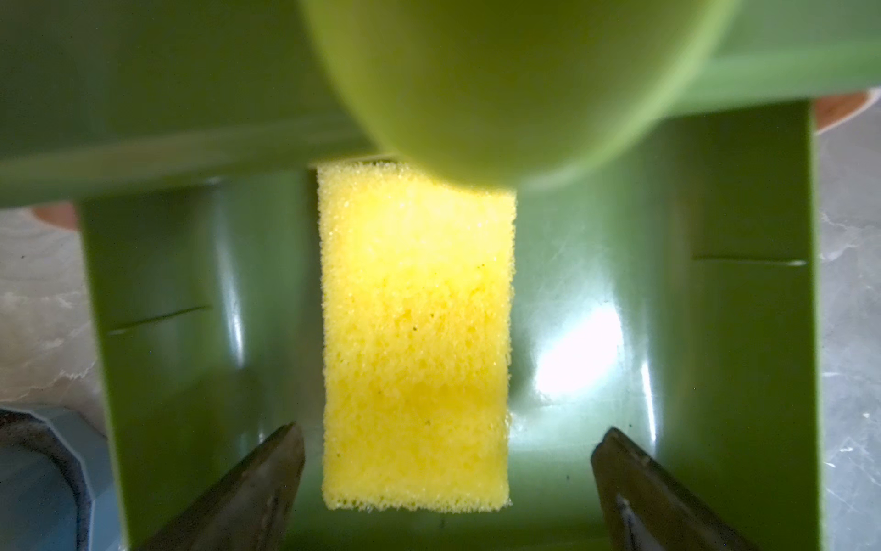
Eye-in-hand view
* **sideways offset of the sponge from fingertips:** Left: 0.010 metres.
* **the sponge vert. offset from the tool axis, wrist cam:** Up: 0.023 metres.
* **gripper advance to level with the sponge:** 0.020 metres.
